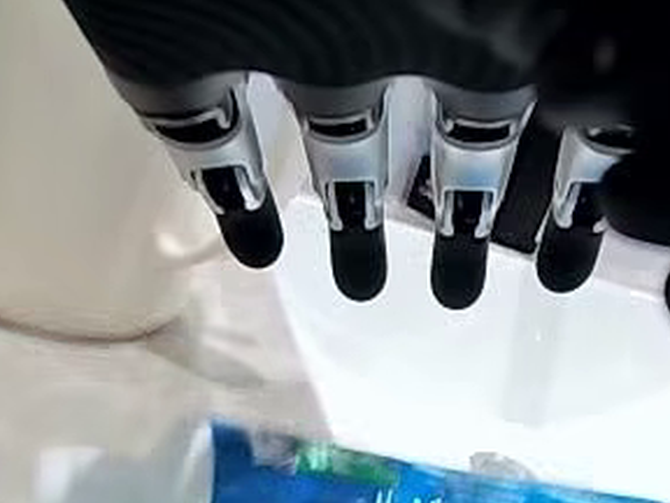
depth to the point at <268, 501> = 16.6 cm
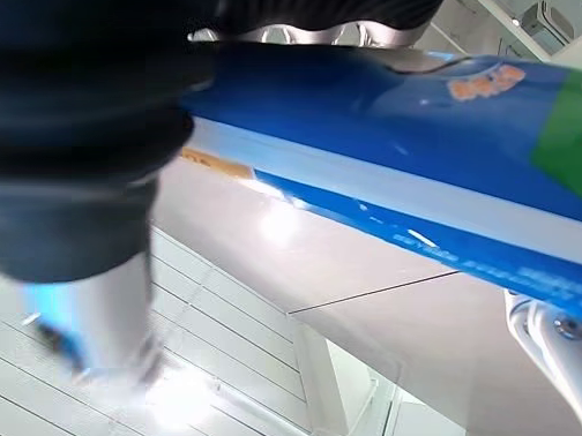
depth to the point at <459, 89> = 7.1 cm
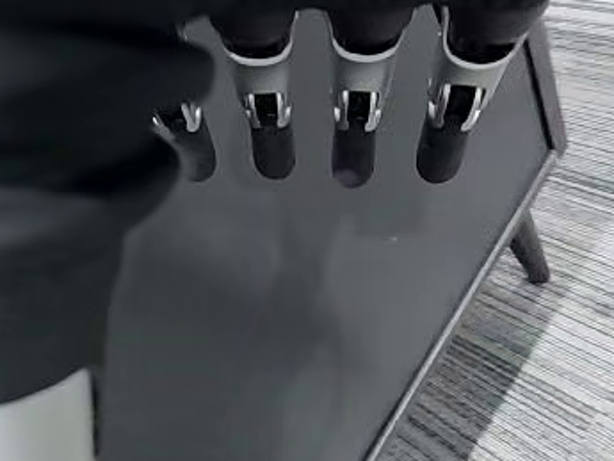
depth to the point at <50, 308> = 6.4 cm
